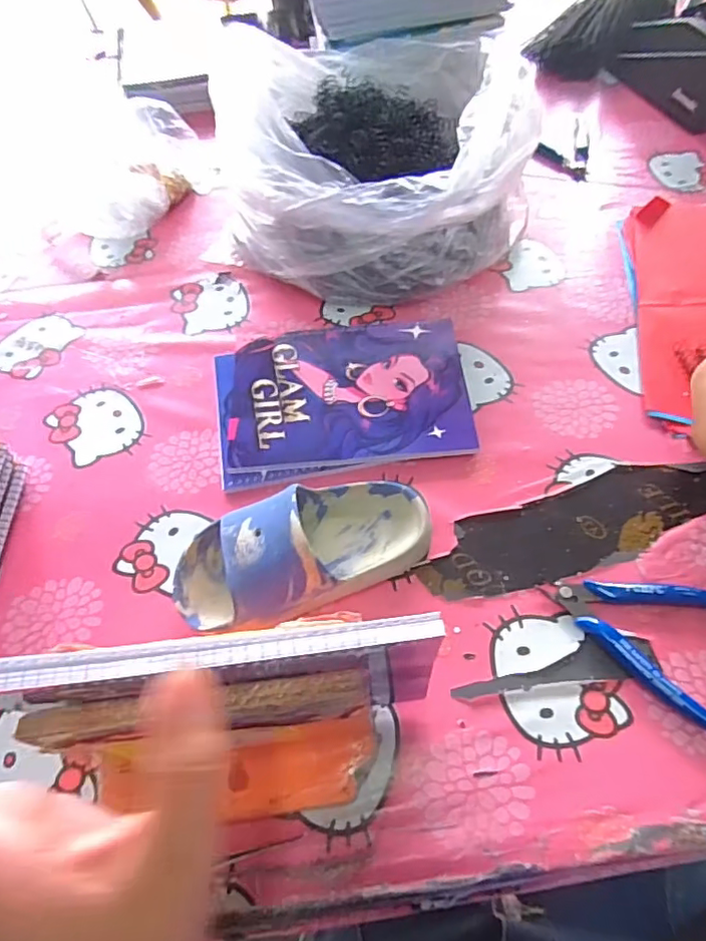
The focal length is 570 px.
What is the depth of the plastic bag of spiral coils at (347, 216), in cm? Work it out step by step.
Edge pixels: (215, 134), (540, 134)
True span ≈ 31.5 cm
Apparent span = 540 - 215 = 325 px
Depth = focal length · true span / apparent span = 570 · 31.5 / 325 = 55.2 cm
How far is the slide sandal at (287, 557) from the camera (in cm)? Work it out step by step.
Edge pixels: (175, 602), (424, 499)
True span ≈ 18.2 cm
Apparent span = √((424 - 175)² + (602 - 499)²) = 269 px
Depth = focal length · true span / apparent span = 570 · 18.2 / 269 = 38.6 cm
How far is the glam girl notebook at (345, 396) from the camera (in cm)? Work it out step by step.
Edge pixels: (218, 418), (465, 380)
True span ≈ 21.2 cm
Apparent span = √((465 - 218)² + (418 - 380)²) = 250 px
Depth = focal length · true span / apparent span = 570 · 21.2 / 250 = 48.3 cm
